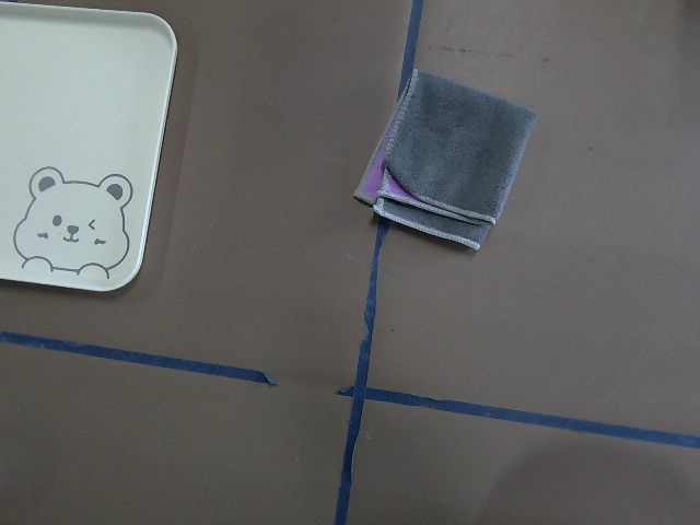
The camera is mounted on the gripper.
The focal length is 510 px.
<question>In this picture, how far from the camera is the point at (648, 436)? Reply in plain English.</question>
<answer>0.425m from the camera.</answer>
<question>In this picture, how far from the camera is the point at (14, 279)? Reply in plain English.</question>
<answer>0.461m from the camera.</answer>
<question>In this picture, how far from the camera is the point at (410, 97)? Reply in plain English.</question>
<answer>0.449m from the camera.</answer>
